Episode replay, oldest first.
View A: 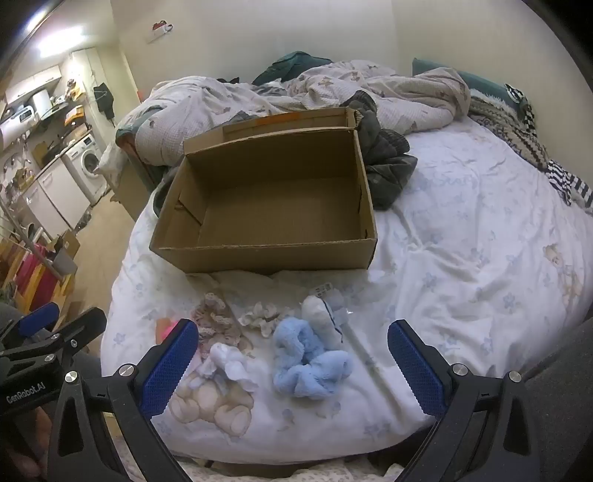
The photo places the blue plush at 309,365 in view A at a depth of 0.203 m.
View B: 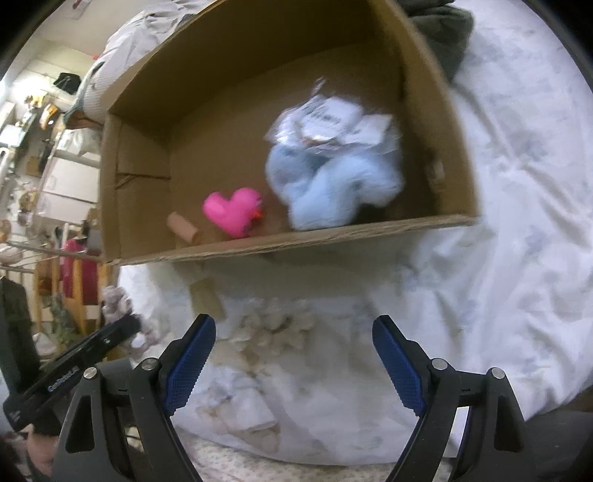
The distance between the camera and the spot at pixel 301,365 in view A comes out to 0.202 m.
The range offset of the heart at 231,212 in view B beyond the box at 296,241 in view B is 0.091 m.
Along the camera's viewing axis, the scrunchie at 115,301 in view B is 0.156 m out.
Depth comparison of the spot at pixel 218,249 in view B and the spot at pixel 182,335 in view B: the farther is the spot at pixel 182,335 in view B.
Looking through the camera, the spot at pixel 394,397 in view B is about 0.134 m away.
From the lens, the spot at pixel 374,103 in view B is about 0.146 m away.
